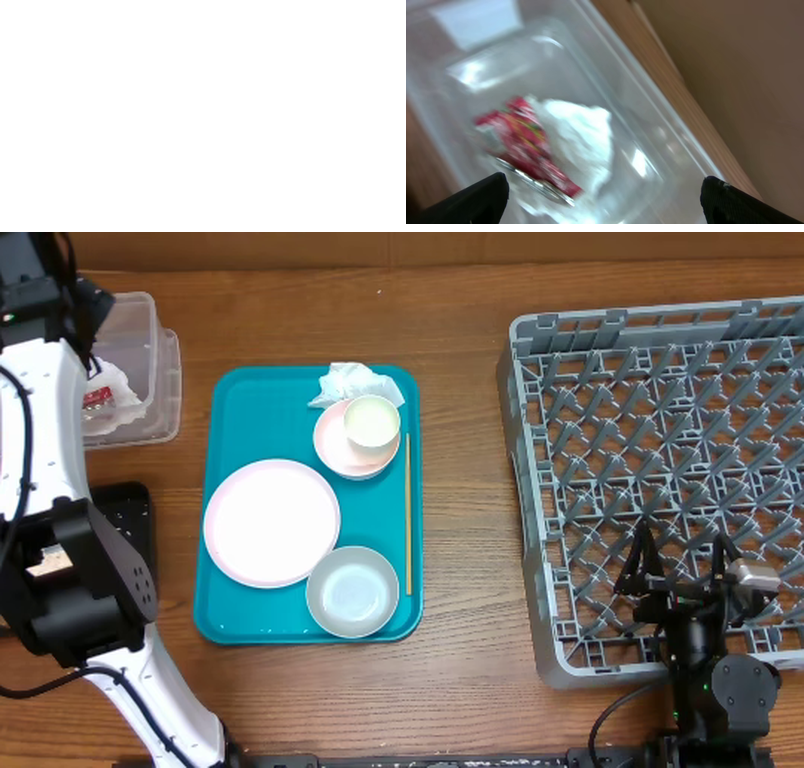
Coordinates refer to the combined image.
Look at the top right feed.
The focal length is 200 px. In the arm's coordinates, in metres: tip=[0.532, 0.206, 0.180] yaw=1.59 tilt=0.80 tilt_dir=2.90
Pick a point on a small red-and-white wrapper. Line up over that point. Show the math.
Small red-and-white wrapper: at (525, 149)
Where the gripper would land: (571, 180)
Error right in the picture ~ -0.052 m
Error up in the picture ~ 0.031 m
Picture right, in the arm's axes = (cos(yaw), sin(yaw)) = (cos(1.59), sin(1.59)) = (-0.019, 1.000)
Picture up, in the arm's axes = (-sin(yaw), cos(yaw)) = (-1.000, -0.019)
Move = error right * picture right + error up * picture up = -0.052 * (-0.019, 1.000) + 0.031 * (-1.000, -0.019) = (-0.030, -0.053) m
Goal = tip + move = (0.532, 0.206) + (-0.030, -0.053) = (0.502, 0.153) m
Length of the move = sqrt((-0.030)**2 + (-0.053)**2) = 0.061 m
Lined up to begin with (within 0.02 m)? 0.061 >= 0.02, so no
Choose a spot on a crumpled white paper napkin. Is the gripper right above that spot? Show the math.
Crumpled white paper napkin: at (583, 133)
Where the gripper would land: (571, 180)
Error right in the picture ~ 0.013 m
Error up in the picture ~ 0.057 m
Picture right, in the arm's axes = (cos(yaw), sin(yaw)) = (cos(1.59), sin(1.59)) = (-0.019, 1.000)
Picture up, in the arm's axes = (-sin(yaw), cos(yaw)) = (-1.000, -0.019)
Move = error right * picture right + error up * picture up = 0.013 * (-0.019, 1.000) + 0.057 * (-1.000, -0.019) = (-0.057, 0.012) m
Goal = tip + move = (0.532, 0.206) + (-0.057, 0.012) = (0.475, 0.218) m
Length of the move = sqrt((-0.057)**2 + 0.012**2) = 0.058 m
Lined up (within 0.02 m)? 0.058 >= 0.02, so no
